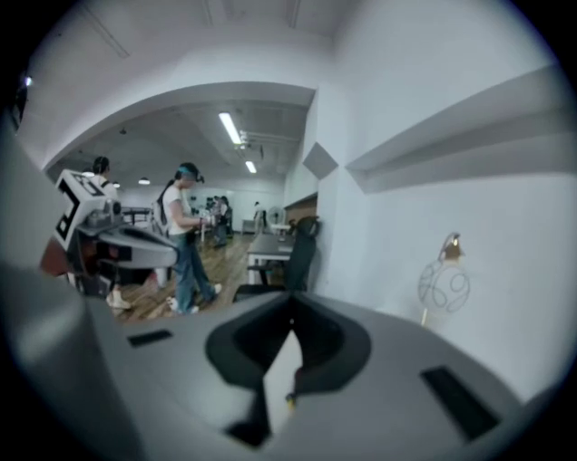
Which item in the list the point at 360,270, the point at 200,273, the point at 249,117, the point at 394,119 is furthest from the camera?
the point at 249,117

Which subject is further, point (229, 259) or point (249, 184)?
point (249, 184)

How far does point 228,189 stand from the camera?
221.24 inches

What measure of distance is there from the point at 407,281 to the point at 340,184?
61.4 centimetres

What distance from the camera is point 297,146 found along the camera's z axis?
9.905 feet

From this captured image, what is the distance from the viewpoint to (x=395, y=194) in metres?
0.53

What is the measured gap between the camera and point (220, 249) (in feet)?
12.79

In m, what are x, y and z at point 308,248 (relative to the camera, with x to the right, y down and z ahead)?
(0.135, 0.121, 0.890)

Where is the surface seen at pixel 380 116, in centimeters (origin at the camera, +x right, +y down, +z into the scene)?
(38.0, -47.4, 38.8)

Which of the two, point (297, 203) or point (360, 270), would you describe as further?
point (297, 203)

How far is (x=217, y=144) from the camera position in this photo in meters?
3.70

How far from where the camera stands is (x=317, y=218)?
93.5cm

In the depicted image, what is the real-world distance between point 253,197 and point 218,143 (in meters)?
2.63

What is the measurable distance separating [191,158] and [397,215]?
6.92m

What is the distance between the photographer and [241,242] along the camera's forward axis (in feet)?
16.71

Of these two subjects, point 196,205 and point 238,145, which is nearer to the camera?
point 238,145

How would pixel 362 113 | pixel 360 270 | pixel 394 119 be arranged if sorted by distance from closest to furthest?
pixel 394 119 → pixel 362 113 → pixel 360 270

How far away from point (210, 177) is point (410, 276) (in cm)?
693.9

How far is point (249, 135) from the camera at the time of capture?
2.59 metres

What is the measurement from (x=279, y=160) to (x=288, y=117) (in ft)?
7.02

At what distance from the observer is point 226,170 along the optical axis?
5.49 meters

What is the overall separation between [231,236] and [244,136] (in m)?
4.13

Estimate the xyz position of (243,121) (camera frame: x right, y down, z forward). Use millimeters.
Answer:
(-1057, -2505, 2541)
